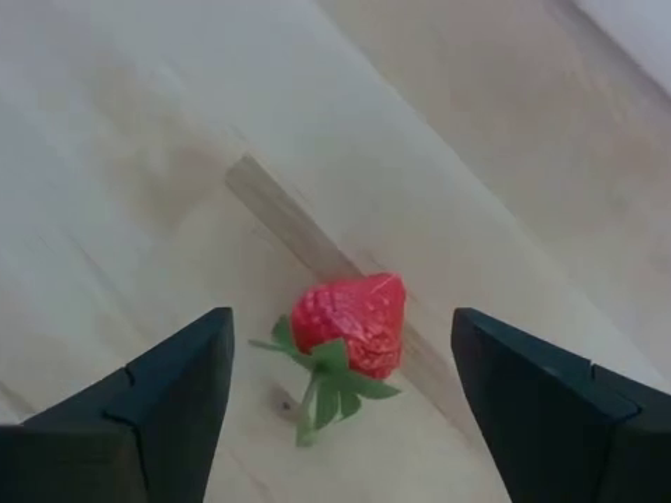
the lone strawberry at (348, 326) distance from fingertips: 0.01 m.
